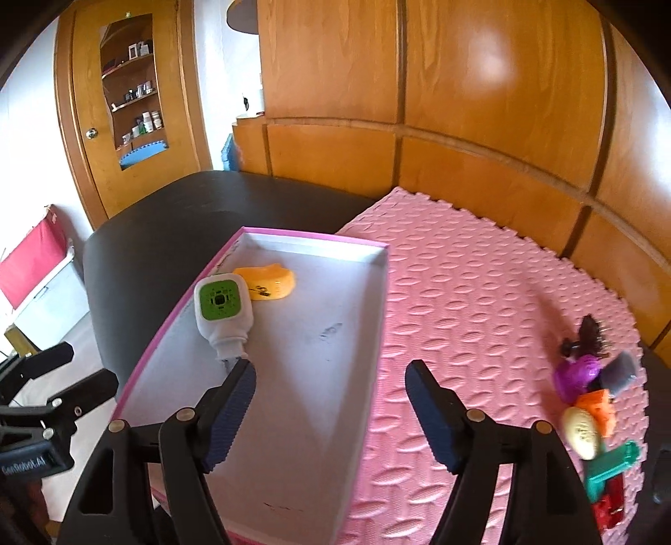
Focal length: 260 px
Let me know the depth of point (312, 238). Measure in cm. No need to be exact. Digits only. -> 30
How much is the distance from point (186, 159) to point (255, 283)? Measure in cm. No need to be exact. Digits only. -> 188
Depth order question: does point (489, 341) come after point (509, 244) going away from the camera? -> No
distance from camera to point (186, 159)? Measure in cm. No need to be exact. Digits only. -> 151
